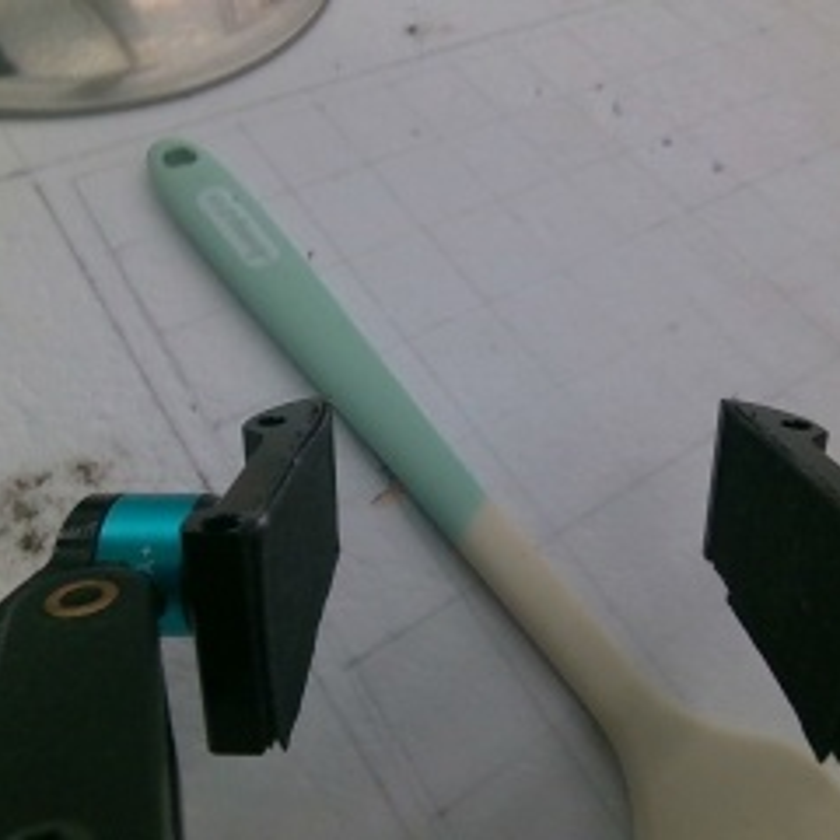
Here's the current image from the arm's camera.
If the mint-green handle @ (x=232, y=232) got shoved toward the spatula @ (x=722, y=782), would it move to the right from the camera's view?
yes

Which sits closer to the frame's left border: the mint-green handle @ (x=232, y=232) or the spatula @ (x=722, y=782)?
the mint-green handle

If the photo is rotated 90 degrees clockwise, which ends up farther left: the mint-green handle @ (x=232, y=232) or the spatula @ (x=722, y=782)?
the spatula

